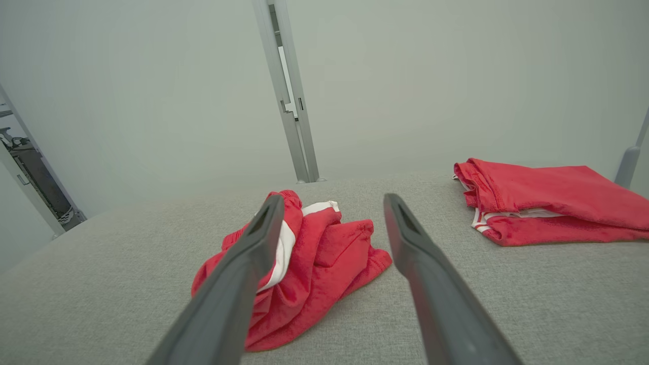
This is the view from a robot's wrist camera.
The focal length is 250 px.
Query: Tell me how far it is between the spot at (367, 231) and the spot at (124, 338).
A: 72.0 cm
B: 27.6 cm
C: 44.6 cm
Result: B
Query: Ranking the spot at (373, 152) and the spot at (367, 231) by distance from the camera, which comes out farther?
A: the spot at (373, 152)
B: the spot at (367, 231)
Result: A
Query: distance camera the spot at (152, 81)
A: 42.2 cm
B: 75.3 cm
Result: B
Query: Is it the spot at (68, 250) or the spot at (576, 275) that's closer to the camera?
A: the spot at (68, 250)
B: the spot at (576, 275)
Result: B
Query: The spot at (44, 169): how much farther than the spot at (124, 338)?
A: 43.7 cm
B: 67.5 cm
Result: B
